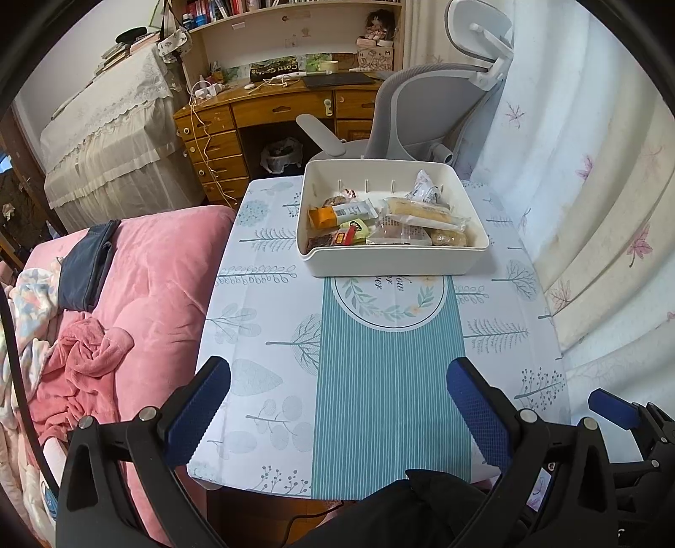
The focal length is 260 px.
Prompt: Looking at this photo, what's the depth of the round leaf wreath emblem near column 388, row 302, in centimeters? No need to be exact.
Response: Its depth is about 42 centimeters.

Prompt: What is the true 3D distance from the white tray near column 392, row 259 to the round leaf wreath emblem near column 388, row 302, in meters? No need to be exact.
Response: Around 0.07 meters, point to point.

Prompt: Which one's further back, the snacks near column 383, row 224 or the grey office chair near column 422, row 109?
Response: The grey office chair, I'd say.

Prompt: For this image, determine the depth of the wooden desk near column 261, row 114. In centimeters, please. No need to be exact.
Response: About 101 centimeters from the camera.

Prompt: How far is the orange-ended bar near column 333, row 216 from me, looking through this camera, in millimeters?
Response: Depth: 471 millimeters.

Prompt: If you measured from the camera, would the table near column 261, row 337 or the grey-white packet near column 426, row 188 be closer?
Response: Closer: the table

